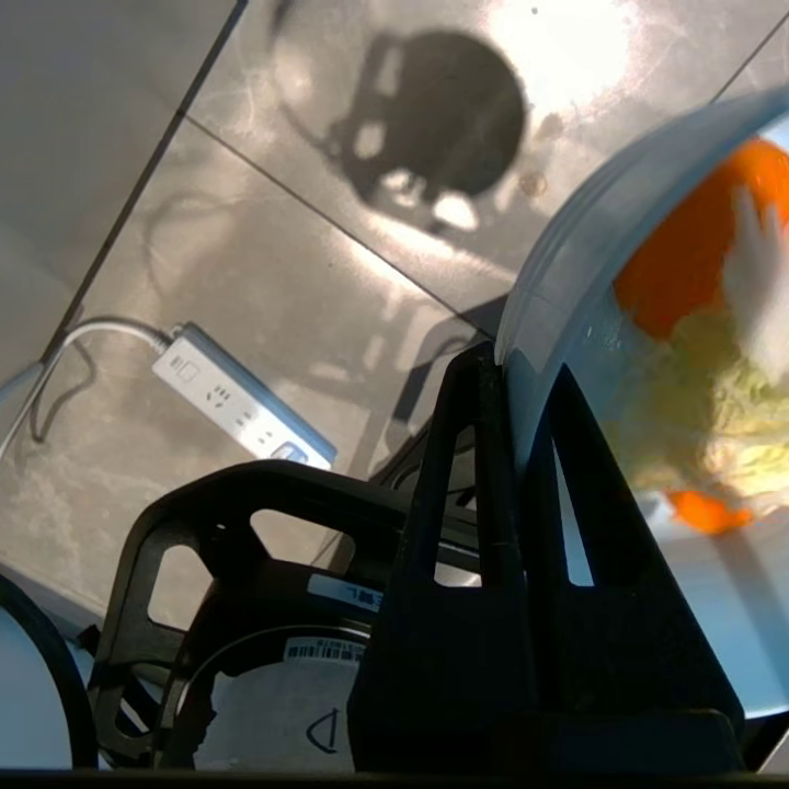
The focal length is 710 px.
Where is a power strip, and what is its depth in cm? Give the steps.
Position in the image: (197, 368)
Edge pixels: (226, 431), (265, 386)
Span in pixels = √((265 - 226)² + (431 - 386)²) = 60 px
True span ≈ 6.3 cm
Distance from the camera = focal length × true span / span in pixels = 710 × 6.3 / 60 = 74.5 cm
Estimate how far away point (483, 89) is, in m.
0.62
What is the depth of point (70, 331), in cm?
73.4
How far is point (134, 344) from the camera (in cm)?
74.6
